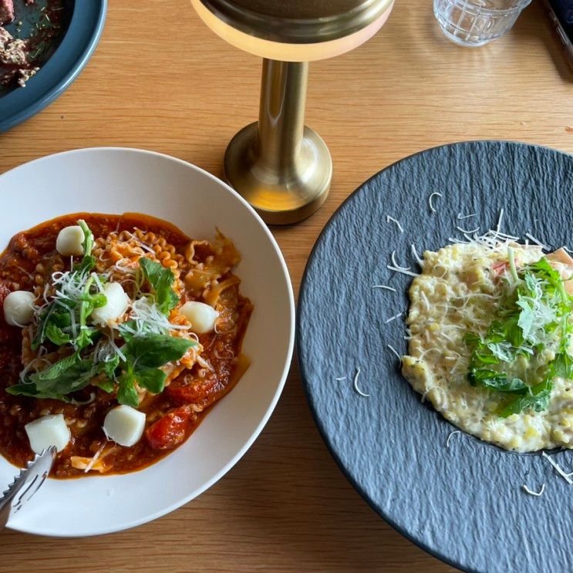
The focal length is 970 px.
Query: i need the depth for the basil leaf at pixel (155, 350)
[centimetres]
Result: About 54 centimetres
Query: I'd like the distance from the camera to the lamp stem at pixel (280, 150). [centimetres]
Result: About 65 centimetres
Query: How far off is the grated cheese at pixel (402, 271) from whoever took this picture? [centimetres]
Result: About 61 centimetres
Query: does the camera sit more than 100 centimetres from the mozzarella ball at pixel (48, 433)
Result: Nope
